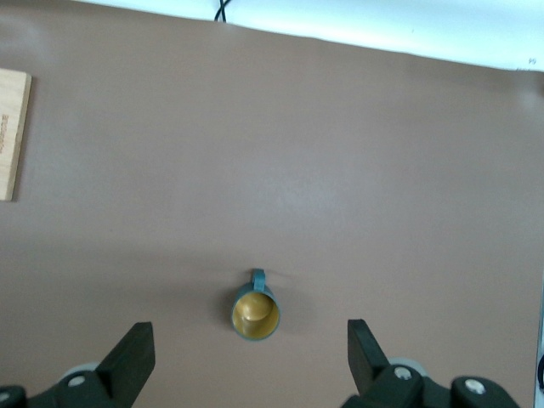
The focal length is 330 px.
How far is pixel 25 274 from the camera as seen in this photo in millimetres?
603

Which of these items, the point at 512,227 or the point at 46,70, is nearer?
the point at 46,70

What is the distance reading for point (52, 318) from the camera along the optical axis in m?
0.604

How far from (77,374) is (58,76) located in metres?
0.681

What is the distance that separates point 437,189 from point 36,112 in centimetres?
78.7

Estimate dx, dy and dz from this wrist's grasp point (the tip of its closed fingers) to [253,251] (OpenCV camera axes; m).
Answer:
(-0.028, 0.028, 0.468)

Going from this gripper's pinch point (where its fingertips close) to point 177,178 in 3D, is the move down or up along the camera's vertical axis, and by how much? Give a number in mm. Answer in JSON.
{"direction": "up", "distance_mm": 110}

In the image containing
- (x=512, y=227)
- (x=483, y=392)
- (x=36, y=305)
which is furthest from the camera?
(x=512, y=227)

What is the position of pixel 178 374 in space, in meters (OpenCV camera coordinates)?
(-0.180, 0.320, 0.617)

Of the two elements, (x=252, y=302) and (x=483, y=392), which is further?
(x=252, y=302)

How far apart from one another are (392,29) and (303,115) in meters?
0.241

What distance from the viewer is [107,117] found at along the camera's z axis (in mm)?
620

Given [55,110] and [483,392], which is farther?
[55,110]

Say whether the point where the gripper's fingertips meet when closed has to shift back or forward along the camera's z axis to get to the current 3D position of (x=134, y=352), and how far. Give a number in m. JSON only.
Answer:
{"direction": "back", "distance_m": 0.035}

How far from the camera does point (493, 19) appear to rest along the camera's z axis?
604 mm

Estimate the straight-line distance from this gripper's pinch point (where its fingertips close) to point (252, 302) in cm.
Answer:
47.5

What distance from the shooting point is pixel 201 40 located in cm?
63.5

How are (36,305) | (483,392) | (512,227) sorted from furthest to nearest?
(512,227)
(36,305)
(483,392)

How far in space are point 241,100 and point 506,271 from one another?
63.3 cm

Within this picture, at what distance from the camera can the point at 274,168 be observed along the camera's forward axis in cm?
63.8

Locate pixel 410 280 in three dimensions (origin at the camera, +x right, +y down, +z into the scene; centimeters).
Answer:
(27.0, 15.0, 65.0)

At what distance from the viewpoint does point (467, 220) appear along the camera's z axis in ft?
2.166

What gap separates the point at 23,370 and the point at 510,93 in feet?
3.578

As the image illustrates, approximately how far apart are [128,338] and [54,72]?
672mm

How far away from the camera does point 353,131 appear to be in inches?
25.58

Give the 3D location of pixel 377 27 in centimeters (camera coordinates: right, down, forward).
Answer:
(20.2, -34.6, 63.5)

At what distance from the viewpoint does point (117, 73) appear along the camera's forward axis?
623 mm
